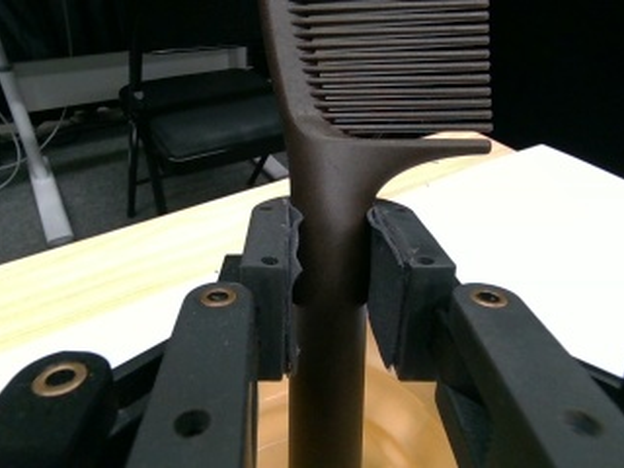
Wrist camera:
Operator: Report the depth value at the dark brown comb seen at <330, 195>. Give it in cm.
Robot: Its depth is about 9.9 centimeters.
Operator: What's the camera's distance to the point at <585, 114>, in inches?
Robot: 36.1 inches or so.
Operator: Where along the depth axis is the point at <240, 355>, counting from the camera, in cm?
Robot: Approximately 6.0 centimeters.
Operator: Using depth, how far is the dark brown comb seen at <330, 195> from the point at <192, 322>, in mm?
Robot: Approximately 46 millimeters.
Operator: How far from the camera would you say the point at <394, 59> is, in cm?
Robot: Maybe 10.3 centimeters.
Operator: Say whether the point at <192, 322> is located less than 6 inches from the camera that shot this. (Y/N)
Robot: Y
